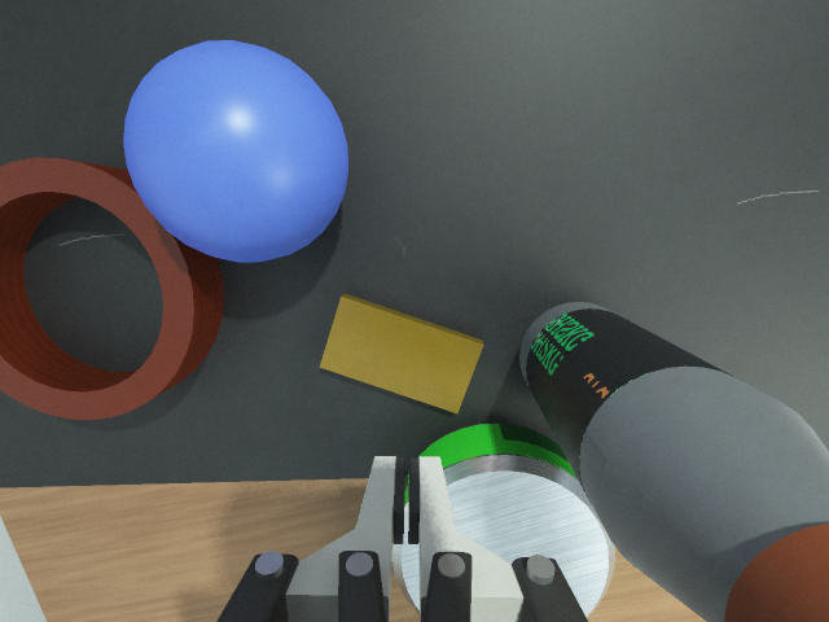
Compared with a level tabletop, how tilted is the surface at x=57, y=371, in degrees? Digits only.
90

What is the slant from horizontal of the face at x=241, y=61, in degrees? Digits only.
49

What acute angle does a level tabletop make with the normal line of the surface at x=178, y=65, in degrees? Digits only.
50

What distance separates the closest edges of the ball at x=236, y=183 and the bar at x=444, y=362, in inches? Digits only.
1.1

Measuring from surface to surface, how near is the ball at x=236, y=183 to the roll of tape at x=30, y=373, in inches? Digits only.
0.3

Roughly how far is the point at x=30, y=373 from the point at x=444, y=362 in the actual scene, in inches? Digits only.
6.5

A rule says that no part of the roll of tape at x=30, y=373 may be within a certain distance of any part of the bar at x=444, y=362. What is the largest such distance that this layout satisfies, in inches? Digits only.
1.8

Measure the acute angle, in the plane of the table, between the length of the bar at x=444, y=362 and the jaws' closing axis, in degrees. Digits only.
17

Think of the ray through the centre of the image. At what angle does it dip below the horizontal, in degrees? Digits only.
78

